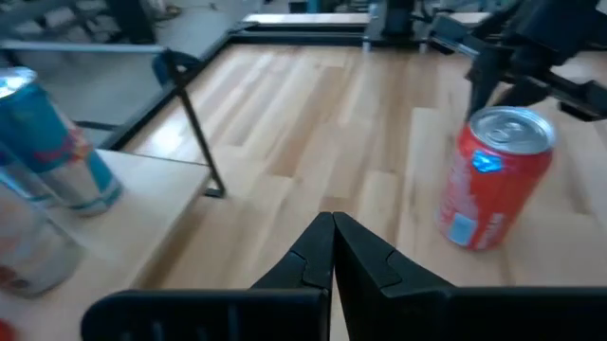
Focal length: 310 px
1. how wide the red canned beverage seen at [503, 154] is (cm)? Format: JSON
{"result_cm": 6.2}
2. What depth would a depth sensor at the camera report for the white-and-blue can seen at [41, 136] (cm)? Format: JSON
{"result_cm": 24.6}
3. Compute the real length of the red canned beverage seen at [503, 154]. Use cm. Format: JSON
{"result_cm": 13.0}
